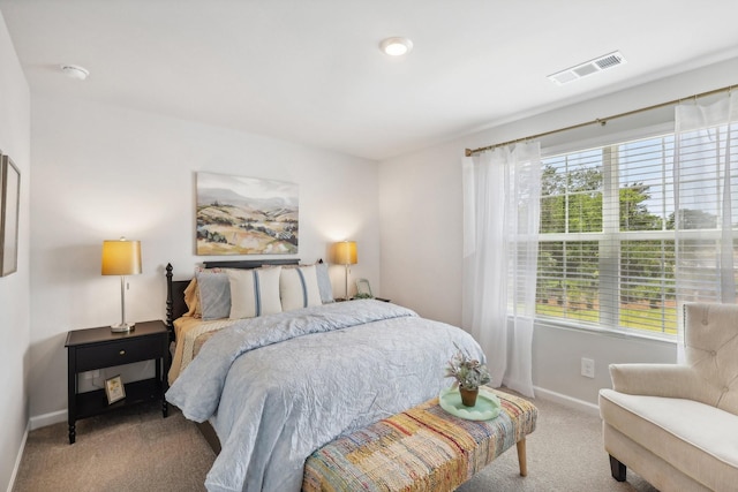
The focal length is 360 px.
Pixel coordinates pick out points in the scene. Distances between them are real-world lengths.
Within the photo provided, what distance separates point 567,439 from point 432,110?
8.80 ft

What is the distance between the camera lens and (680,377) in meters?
1.98

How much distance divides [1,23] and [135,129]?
4.13ft

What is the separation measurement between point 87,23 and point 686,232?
3655 millimetres

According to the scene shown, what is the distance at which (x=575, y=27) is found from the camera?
191 centimetres

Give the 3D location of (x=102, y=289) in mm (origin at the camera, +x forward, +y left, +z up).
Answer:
(2865, 2127, -349)

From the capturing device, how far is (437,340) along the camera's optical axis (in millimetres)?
2357

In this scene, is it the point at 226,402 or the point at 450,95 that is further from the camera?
the point at 450,95

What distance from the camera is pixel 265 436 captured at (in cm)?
162

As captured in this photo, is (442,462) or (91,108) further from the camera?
(91,108)

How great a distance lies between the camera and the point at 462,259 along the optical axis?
371cm

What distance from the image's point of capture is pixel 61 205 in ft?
8.90

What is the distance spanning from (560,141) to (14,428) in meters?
4.23

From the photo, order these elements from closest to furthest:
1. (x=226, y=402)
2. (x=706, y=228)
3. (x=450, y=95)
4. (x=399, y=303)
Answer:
(x=226, y=402), (x=706, y=228), (x=450, y=95), (x=399, y=303)

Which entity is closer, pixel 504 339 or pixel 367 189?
pixel 504 339

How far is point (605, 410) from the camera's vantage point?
1.98 meters

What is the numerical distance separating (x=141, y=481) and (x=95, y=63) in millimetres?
2510

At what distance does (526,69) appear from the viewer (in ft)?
7.82

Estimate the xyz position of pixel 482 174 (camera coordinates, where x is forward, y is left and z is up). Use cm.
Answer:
(343, -108, 68)

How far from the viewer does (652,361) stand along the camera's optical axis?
2.51 meters

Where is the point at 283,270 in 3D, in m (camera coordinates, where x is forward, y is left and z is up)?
(3.28, 0.78, -0.22)

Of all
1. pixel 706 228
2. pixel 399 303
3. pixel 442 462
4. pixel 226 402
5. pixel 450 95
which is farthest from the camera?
pixel 399 303

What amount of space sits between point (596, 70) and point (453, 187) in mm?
1655
